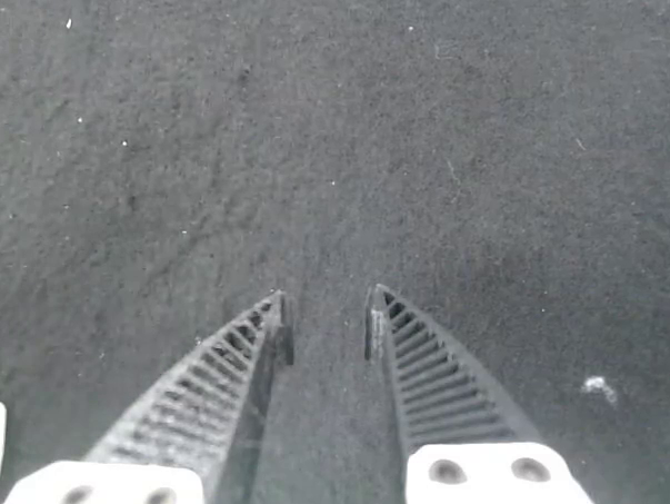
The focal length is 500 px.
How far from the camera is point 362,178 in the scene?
7.38 inches

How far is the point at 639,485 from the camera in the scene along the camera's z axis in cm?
15.9

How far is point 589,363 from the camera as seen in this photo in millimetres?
167

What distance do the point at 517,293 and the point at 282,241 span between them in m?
0.085

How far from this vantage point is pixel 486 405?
86 millimetres

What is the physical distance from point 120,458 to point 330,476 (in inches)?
4.03

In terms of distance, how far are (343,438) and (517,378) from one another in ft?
0.200

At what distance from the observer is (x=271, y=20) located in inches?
8.02

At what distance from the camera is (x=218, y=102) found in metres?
0.199

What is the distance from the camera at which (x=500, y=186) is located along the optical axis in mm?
182

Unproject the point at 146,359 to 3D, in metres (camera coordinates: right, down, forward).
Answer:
(-0.068, 0.039, 0.184)

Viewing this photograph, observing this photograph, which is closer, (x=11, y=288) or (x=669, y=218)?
(x=669, y=218)

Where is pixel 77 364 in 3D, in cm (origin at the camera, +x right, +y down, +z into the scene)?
(-9.5, 4.1, 18.6)

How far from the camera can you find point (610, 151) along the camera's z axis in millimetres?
179

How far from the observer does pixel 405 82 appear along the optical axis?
0.633ft

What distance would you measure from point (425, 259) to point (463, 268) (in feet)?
0.045

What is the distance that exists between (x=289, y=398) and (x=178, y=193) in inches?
3.46

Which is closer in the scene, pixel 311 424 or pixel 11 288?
pixel 311 424

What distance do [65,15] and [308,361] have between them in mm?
179

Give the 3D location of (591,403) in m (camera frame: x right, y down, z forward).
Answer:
(0.083, 0.049, 0.165)
